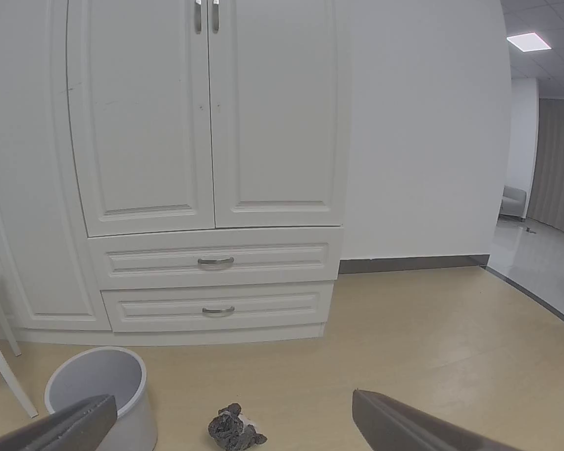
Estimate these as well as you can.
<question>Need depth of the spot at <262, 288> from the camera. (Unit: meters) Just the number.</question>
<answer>0.805</answer>
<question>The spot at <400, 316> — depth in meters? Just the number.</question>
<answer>1.118</answer>
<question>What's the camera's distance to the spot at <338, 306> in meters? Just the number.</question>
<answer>1.176</answer>
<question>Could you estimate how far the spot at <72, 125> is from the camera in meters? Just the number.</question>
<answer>0.543</answer>
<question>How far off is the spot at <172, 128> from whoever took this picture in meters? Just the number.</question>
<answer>0.626</answer>
